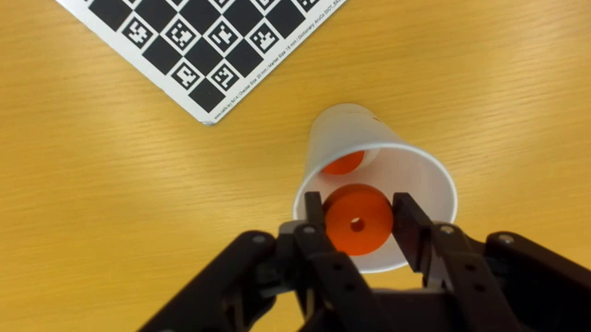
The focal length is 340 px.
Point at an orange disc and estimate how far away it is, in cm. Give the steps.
Location: (358, 209)
Edge pixels: (354, 184), (363, 254)
Size in the image = √((363 − 354)² + (254 − 184)²) = 71 px
Physical size ≈ 3.6 cm
Distance from the camera = focal length × physical size / size in the image = 340 × 3.6 / 71 = 17.2 cm
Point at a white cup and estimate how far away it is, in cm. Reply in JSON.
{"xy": [399, 168], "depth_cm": 24.2}
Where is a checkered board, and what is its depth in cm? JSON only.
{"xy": [206, 46], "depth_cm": 23.5}
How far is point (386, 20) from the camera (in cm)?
23.9
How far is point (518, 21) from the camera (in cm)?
24.2
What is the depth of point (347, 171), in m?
0.277
